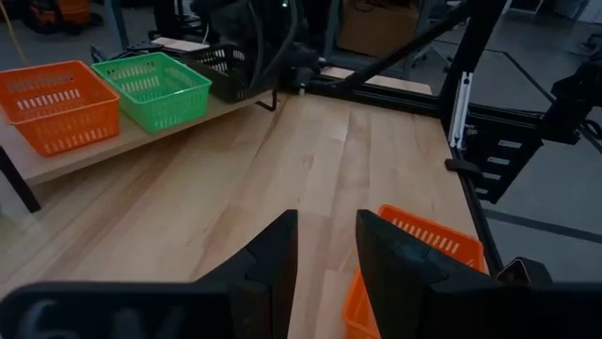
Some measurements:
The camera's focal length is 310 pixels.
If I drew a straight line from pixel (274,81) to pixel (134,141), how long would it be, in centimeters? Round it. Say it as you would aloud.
Twenty-seven centimetres
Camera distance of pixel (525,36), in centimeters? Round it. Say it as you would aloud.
Four hundred seventy-five centimetres
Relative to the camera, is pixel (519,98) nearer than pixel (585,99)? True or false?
False
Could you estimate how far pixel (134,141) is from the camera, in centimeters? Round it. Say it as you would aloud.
Forty-one centimetres
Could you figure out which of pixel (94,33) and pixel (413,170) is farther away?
Pixel (94,33)
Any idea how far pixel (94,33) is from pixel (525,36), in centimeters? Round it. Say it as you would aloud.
Five hundred ninety-five centimetres
